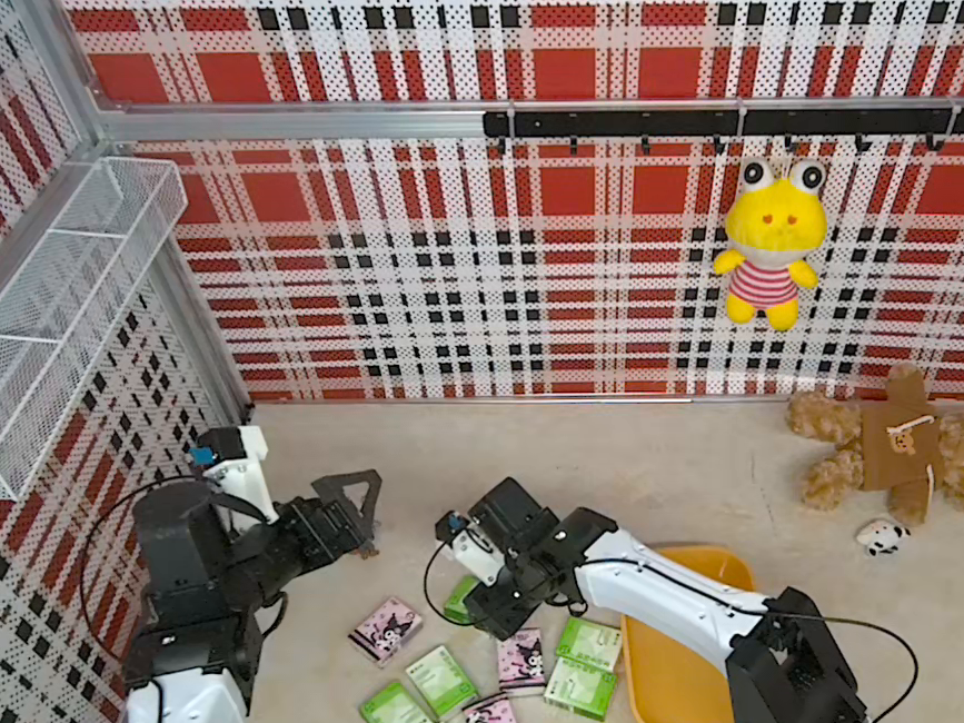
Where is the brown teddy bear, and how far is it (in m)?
(900, 444), 1.087 m
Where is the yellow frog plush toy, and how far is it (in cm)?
(775, 224), 93.6 cm
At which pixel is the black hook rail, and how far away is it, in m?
(931, 122), 0.899 m
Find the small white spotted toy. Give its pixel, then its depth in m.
(877, 537), 1.061 m
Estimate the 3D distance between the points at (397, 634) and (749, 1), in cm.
79.2
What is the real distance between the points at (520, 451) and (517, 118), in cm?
46.5
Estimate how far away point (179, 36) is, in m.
0.857
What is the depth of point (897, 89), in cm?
91.0
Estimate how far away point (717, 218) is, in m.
1.043
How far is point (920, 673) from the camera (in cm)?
62.1
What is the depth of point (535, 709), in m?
0.929
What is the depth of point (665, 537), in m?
1.084
